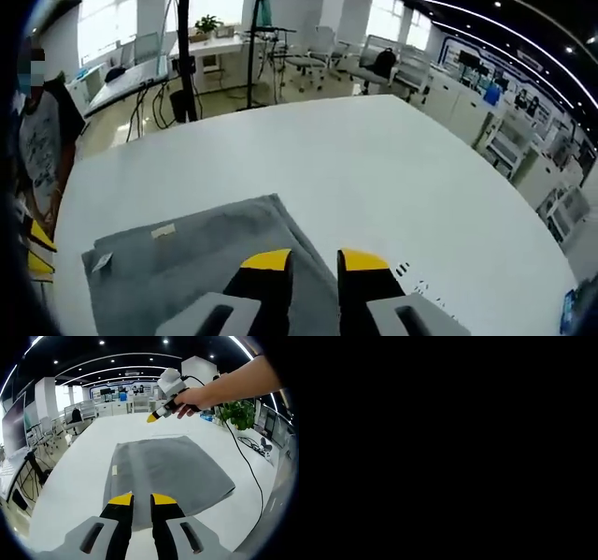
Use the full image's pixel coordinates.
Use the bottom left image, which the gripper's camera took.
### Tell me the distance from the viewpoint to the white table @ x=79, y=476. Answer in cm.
26.6 cm.

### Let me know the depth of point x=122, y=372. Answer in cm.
450.8 cm.

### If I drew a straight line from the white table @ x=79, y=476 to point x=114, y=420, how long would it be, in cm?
66.1 cm.

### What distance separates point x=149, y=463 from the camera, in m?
0.326 m.

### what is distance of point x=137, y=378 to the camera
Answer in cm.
518.0 cm.

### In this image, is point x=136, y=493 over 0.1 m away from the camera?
Yep.

